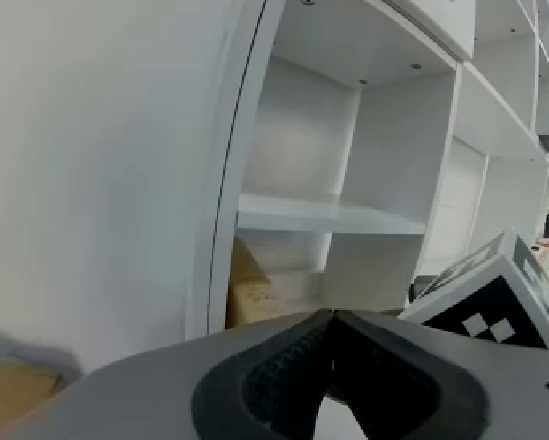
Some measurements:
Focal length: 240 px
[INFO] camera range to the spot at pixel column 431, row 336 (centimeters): 7.2
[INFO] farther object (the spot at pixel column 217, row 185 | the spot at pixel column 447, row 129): spot at pixel column 447, row 129
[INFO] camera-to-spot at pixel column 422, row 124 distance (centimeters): 29.6
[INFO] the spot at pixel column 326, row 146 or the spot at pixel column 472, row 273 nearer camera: spot at pixel column 472, row 273
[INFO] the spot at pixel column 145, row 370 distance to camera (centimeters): 6.7
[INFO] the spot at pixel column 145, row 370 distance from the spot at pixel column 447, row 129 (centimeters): 37.3
